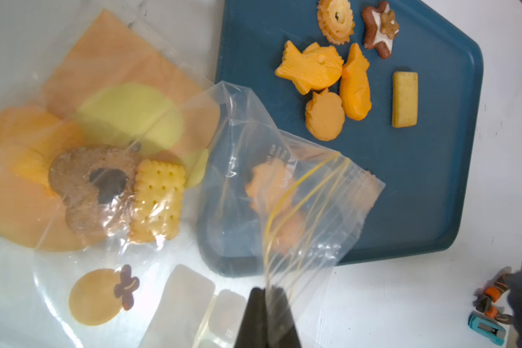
> If the image were cropped to keep only x < width / 2, would the square yellow cracker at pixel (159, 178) be cut out?
No
> Would the brown heart cookie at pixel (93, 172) have to move leftward in the picture to reach its centre?
No
